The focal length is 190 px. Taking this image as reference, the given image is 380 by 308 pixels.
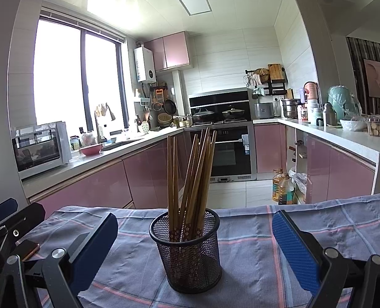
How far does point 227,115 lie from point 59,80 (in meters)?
2.067

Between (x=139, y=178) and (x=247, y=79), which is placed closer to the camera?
(x=139, y=178)

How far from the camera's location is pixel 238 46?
2.579m

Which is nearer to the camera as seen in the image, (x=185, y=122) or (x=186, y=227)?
(x=186, y=227)

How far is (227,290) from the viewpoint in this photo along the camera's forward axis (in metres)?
0.202

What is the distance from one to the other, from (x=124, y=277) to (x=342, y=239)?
14.55 inches

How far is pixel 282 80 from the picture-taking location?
2.476 metres

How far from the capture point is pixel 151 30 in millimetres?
2293

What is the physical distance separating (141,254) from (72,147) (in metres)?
1.448

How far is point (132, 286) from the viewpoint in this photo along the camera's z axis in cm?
22.4

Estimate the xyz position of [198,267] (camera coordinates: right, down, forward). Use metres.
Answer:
(0.010, 0.139, 0.202)

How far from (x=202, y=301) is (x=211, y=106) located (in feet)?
8.805

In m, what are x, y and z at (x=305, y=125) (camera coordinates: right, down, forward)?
(0.825, -0.213, 1.165)

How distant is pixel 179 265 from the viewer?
7.85 inches

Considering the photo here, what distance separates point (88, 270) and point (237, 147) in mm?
2421

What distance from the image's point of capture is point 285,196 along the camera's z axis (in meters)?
1.617

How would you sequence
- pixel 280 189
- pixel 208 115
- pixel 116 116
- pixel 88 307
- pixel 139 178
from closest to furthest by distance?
pixel 88 307 < pixel 139 178 < pixel 280 189 < pixel 116 116 < pixel 208 115

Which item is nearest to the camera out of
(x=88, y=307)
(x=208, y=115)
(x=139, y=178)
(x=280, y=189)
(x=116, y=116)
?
(x=88, y=307)

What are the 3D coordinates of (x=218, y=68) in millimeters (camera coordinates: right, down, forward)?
(437, -1339, 2750)

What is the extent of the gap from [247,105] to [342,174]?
2.125 meters

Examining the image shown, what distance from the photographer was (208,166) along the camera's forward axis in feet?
0.842

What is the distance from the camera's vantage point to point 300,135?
1.516 metres
